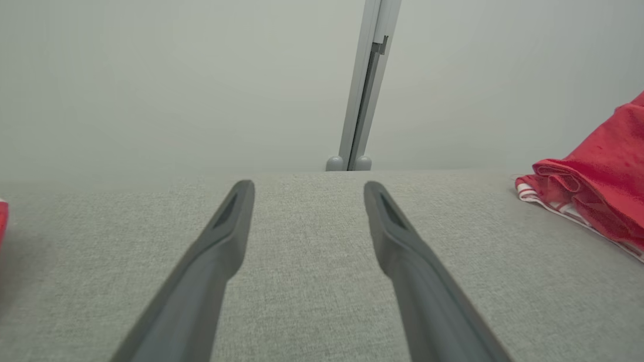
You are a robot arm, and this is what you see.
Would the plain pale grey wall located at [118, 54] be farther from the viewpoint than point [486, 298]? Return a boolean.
True
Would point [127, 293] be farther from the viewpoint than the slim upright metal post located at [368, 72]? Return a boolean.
False
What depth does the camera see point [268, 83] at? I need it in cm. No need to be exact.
Close to 54 centimetres.
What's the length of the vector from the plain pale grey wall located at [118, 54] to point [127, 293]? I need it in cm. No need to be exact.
Just about 46 centimetres.
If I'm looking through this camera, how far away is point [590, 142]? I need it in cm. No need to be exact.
Its depth is about 31 centimetres.
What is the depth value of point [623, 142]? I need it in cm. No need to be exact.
It's 29 centimetres away.
